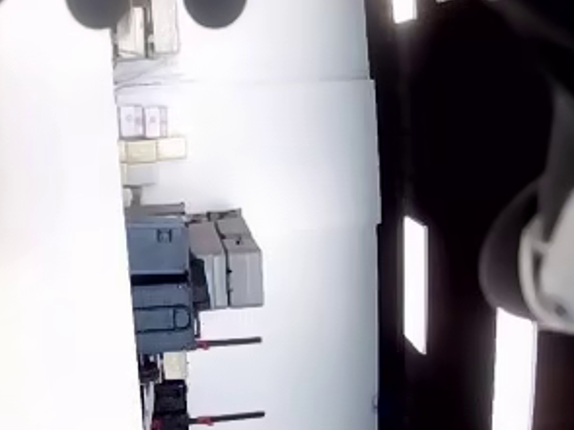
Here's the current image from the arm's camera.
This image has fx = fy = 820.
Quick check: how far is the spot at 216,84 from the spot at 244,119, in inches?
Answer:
around 8.3 in
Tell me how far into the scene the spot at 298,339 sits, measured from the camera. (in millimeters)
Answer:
around 4151 mm
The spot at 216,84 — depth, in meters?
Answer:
around 3.807 m
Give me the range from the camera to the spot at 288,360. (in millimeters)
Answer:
around 4157 mm
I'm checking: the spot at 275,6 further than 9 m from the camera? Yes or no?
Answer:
no
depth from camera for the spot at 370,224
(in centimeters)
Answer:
around 412.5 cm
